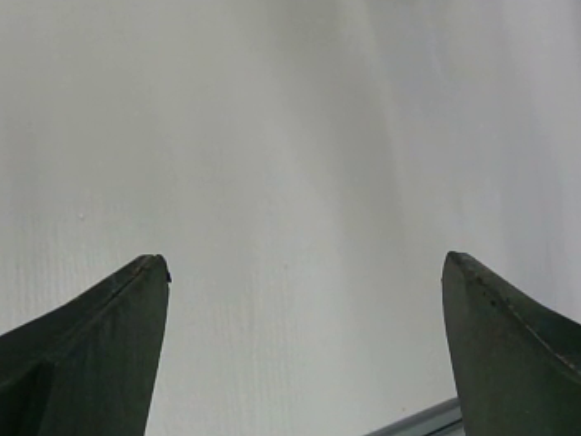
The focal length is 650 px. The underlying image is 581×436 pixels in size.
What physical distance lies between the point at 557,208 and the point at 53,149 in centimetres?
54.5

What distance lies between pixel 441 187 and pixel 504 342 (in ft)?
1.540

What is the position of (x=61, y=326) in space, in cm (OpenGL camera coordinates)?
(-3.6, -1.7, -10.2)

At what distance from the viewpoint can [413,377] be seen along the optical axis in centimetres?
51.1

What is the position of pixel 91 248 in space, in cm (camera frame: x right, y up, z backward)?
(-10.6, -1.6, -34.7)

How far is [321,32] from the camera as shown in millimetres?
479

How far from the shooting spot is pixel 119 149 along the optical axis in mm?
363

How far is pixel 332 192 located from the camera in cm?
47.1

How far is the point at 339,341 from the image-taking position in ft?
1.512

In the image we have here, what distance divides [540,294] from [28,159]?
51.5 cm

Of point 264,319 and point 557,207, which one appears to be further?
point 557,207

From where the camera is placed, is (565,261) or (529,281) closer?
(529,281)

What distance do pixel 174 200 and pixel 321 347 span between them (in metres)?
0.150

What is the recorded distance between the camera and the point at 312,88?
1.537 ft

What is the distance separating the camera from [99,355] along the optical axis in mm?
104

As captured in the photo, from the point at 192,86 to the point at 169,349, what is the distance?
15.9cm

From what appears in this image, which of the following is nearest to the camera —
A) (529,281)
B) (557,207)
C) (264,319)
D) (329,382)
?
(264,319)

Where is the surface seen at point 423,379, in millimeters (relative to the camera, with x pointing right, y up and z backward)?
(106, -128, -518)

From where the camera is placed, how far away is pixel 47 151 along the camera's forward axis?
33.6 centimetres

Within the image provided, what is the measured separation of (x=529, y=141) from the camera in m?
0.667

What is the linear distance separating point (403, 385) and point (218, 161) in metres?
0.232

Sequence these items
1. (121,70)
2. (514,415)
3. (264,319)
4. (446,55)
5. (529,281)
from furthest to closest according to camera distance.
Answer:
1. (529,281)
2. (446,55)
3. (264,319)
4. (121,70)
5. (514,415)

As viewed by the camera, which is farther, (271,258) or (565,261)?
(565,261)
